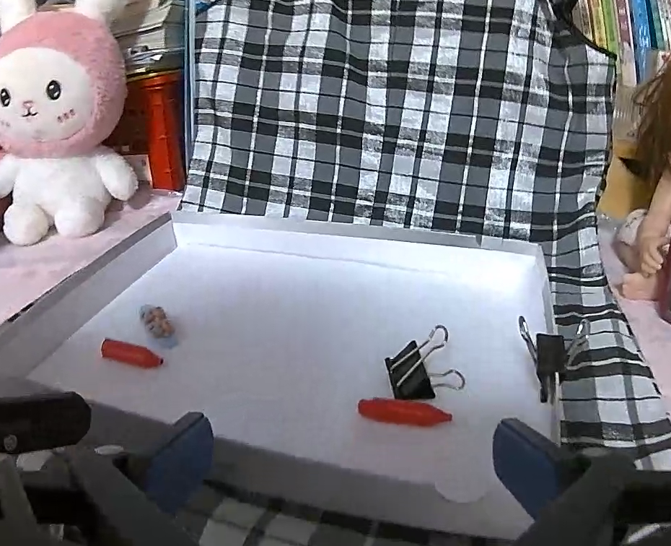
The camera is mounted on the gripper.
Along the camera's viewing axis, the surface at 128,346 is 304 millimeters out.
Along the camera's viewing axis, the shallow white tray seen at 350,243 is 407 millimeters out.
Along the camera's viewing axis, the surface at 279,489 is 210 millimeters out.
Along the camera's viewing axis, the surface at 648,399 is 253 millimeters out.
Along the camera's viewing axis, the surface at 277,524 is 202 millimeters out.
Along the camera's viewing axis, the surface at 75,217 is 492 millimeters out.
